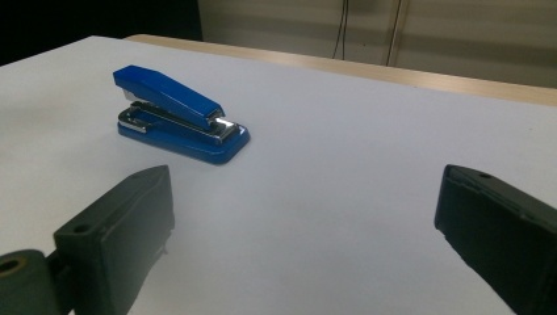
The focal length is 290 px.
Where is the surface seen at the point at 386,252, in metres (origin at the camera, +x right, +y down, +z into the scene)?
(0.066, 0.058, 0.171)

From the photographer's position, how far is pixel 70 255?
0.189 ft

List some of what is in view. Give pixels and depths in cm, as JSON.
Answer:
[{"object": "stapler", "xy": [178, 113], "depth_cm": 24.6}]

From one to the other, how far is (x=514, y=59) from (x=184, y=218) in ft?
4.930

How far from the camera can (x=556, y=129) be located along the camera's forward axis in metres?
0.257

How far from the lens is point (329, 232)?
0.184 m

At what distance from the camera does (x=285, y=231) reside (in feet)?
0.613

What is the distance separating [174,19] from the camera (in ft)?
3.814

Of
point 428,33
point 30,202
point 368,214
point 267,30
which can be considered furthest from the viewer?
point 267,30

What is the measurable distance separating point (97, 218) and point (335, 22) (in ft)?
4.858

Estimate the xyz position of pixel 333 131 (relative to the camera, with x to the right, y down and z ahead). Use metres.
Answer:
(0.052, -0.024, 0.271)

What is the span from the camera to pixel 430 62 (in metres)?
1.313

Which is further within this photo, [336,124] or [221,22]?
[221,22]

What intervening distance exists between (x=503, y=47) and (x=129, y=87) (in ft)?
4.786

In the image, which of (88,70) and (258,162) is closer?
(258,162)

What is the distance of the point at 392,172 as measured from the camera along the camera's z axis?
0.225 m

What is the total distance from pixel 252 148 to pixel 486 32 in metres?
1.365

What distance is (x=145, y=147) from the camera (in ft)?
0.868
